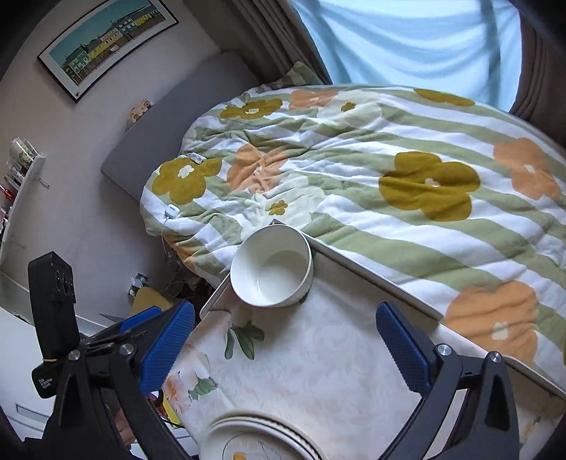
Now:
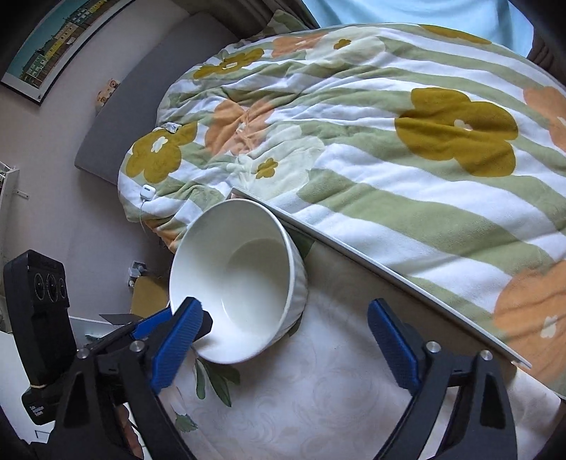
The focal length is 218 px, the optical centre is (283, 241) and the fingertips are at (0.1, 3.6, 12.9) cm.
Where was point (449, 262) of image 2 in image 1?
[408, 281]
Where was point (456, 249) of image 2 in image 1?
[414, 272]
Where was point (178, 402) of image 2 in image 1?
[202, 367]
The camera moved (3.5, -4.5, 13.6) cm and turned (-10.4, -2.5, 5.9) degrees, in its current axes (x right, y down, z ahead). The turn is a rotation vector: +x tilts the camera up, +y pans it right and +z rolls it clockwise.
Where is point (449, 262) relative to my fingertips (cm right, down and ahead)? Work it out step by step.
Same point in image 1: (408, 281)
Lens distortion: noticeable, but triangulation still works here
With the camera's turn undone = (408, 281) rotated by (10.4, 2.5, -5.9) degrees = (421, 228)
Disparity in y = 228 - 262 = -34 px
Pixels from centre = 228 - 241 = -13 px
Depth = (focal length * move down - pixels from centre * move ahead) / disparity = (218 * (-4.5) - (-13) * 13.6) / (-34) = (-981 - (-176.8)) / (-34) = -804.2 / (-34) = 23.7 cm
Right of the camera ~ 23.2 cm
Down from the camera ~ 3.0 cm
Offset = (right, down, depth) - fingertips = (23.2, 3.0, 23.7) - (0.1, 3.6, 12.9) = (23.1, -0.6, 10.8) cm
Would closing now pinch that exact spot? no
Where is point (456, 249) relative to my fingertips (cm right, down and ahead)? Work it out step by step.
Same point in image 1: (414, 272)
Lens distortion: too large to triangulate
Depth ~ 23.7 cm
Right of the camera ~ 24.7 cm
Down from the camera ~ 1.2 cm
Offset = (right, down, depth) - fingertips = (24.7, 1.2, 23.7) - (0.1, 3.6, 12.9) = (24.6, -2.4, 10.8) cm
Would closing now pinch that exact spot? no
